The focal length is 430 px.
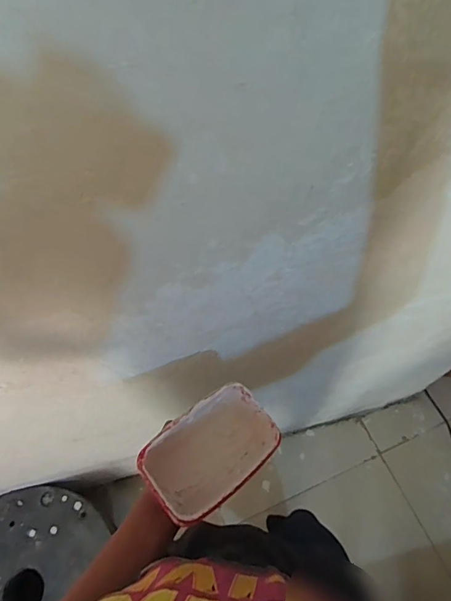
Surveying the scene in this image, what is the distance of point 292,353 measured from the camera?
78.1cm

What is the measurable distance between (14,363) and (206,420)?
248mm

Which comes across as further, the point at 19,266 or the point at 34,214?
the point at 19,266

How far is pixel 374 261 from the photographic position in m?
0.54

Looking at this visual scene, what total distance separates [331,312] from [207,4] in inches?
19.76

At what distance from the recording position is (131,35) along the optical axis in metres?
0.23

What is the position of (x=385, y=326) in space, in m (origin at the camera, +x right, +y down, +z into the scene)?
(0.293, 0.047, 0.788)

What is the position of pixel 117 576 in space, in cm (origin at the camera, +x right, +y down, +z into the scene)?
(-12.4, 31.8, 49.7)

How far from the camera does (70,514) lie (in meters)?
1.15

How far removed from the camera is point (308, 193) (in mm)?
379

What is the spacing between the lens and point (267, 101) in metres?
0.28

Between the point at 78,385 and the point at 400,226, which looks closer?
the point at 400,226

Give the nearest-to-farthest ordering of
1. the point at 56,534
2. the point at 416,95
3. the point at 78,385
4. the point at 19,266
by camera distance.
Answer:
the point at 416,95
the point at 19,266
the point at 78,385
the point at 56,534

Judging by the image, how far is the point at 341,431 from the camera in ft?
5.14

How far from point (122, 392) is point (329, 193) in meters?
0.49

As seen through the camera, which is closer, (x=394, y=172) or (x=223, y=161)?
(x=223, y=161)

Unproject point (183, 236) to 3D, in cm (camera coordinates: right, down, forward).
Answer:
(-3.7, -5.7, 38.5)

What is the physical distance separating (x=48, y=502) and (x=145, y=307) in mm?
944

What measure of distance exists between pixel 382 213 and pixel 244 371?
423mm

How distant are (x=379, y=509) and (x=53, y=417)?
1.15 metres

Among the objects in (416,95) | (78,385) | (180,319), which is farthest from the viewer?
(78,385)

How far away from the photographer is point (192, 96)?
0.871 feet

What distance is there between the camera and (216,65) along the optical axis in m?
0.25
